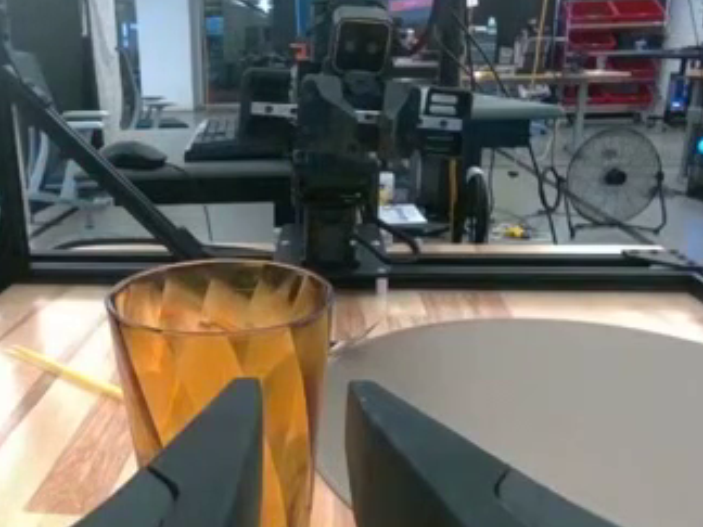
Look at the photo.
1. How far into the scene is point column 656, row 44, counting from the camera, in inches? Roughly is fine. Say it as you would aloud.
One hundred ninety-eight inches
2. Need depth of point column 612, row 187 from the camera. Give it in inches. Roughly is fine. Say it as you would aloud.
One hundred seventy-nine inches
3. Let me know the depth of point column 248, row 397. Give it in inches. Roughly is fine. Say it as you would aloud.
Four inches
4. Camera-wise, point column 363, row 57 or point column 215, row 306, which is closer?
Point column 215, row 306
5. How far off is point column 372, row 491 from whoever took this picture, in inches? Roughly is fine. Say it as you would aloud.
Four inches
